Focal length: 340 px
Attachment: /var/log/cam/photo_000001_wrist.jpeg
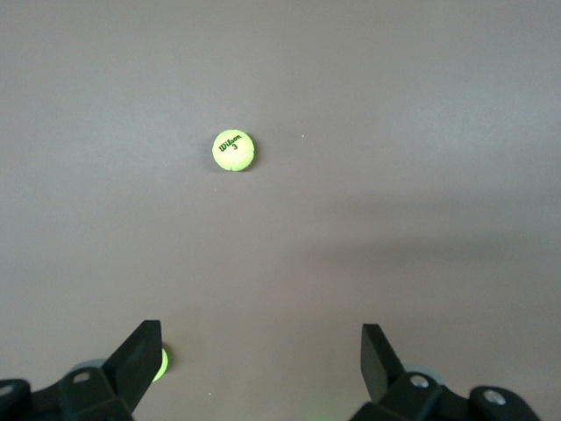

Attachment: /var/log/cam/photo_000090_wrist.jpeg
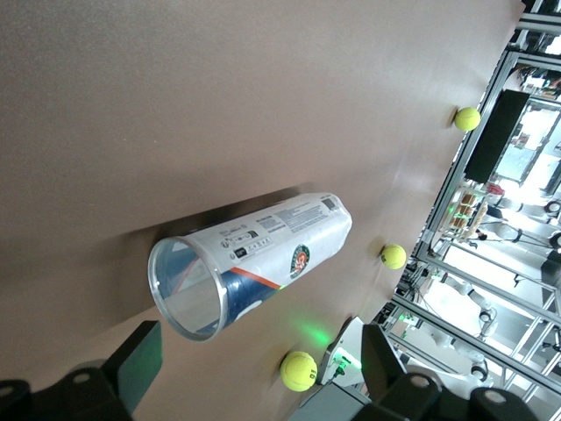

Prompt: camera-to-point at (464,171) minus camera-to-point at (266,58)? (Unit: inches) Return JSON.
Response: {"answer_in": 66.2}

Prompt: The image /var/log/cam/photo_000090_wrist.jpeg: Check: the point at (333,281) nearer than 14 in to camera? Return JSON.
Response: {"answer": false}

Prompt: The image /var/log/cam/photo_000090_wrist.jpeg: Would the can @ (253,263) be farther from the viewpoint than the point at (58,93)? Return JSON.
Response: {"answer": true}

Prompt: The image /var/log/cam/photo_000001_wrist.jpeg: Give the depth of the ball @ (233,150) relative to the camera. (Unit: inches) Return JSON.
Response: {"answer_in": 21.4}

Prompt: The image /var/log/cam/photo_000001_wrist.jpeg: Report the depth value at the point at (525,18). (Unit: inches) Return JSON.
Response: {"answer_in": 22.9}

